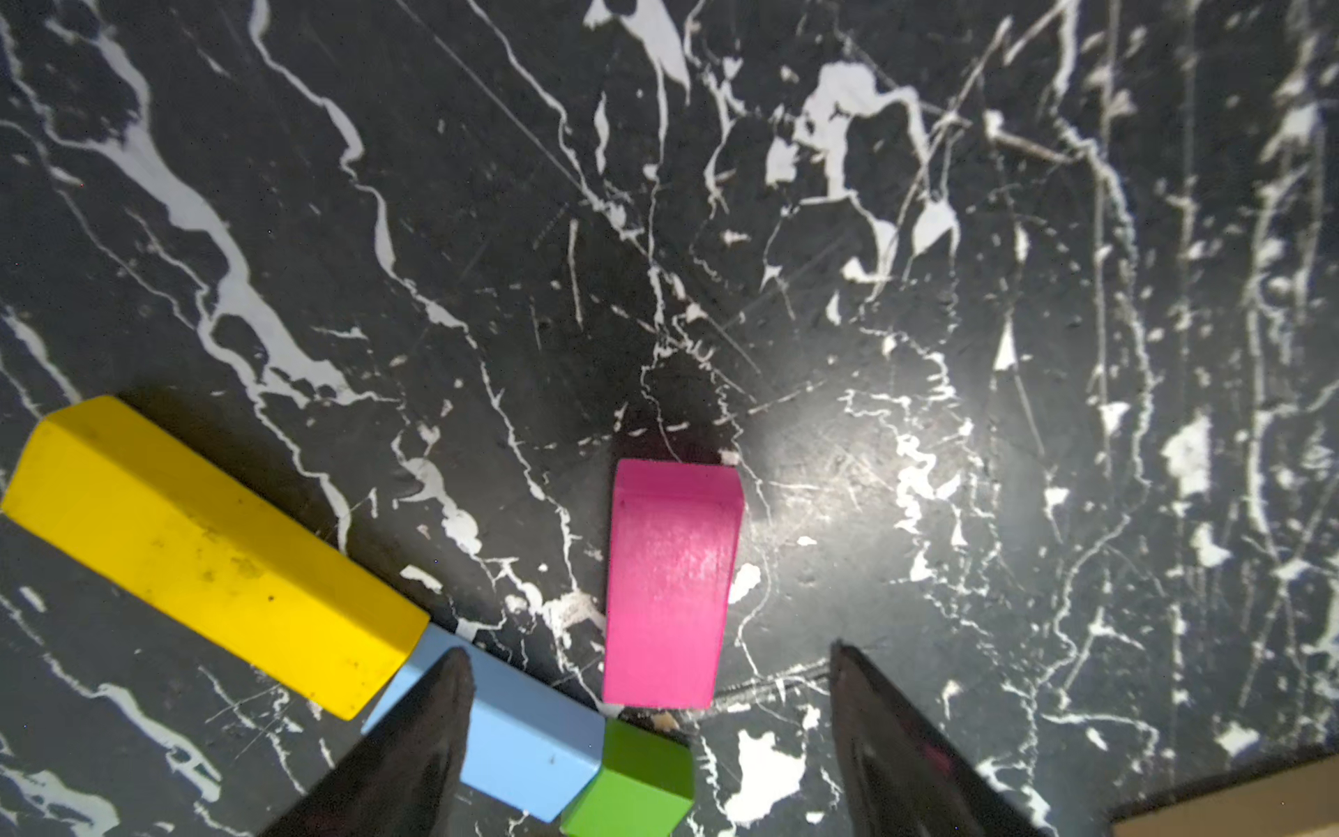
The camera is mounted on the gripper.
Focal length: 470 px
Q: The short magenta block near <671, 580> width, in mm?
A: 27 millimetres
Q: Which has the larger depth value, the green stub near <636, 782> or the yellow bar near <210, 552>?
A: The green stub
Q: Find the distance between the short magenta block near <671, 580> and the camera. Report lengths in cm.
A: 10.3 centimetres
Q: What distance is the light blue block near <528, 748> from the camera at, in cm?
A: 12.7 centimetres
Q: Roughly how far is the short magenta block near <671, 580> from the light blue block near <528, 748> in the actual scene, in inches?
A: 2.7 inches
